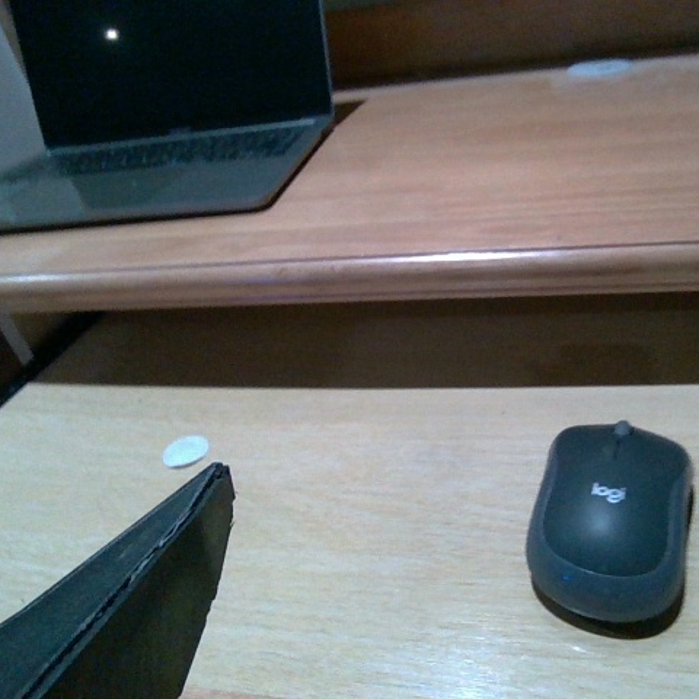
the mouse physical width: 6cm
object length the mouse: 8cm
the pulled-out light wood tray-the mouse closer to camera: the mouse
